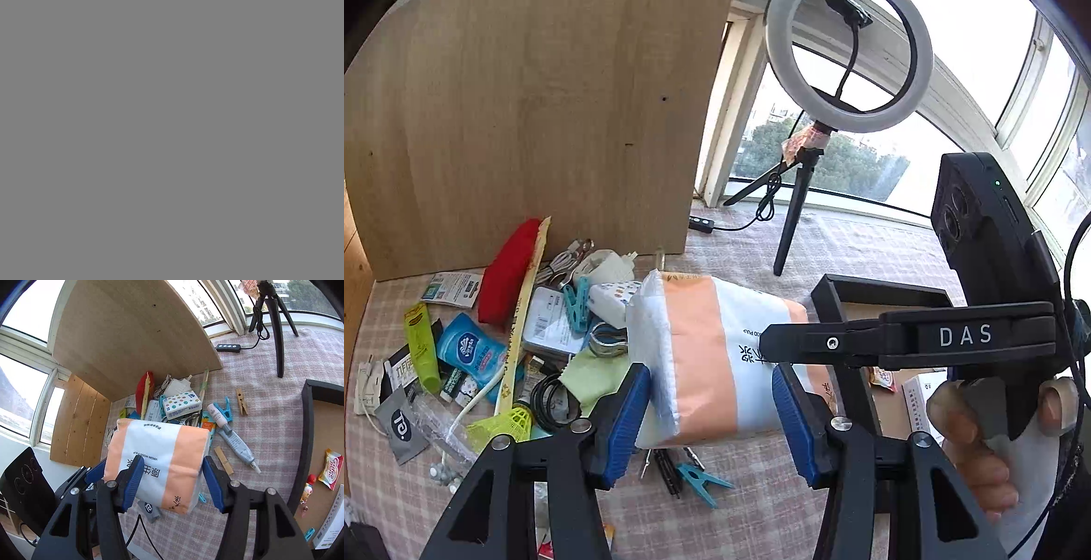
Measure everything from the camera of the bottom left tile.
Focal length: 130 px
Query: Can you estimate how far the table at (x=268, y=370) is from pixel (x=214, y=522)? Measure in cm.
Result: Around 33.1 cm.
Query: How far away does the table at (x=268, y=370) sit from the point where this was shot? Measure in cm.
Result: Around 20.8 cm.
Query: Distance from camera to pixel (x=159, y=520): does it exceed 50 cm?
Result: No.
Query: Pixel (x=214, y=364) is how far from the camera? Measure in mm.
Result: Around 281 mm.
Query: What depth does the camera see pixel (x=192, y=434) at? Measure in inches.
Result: Around 4.6 in.
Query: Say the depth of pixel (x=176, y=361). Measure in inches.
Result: Around 11.9 in.
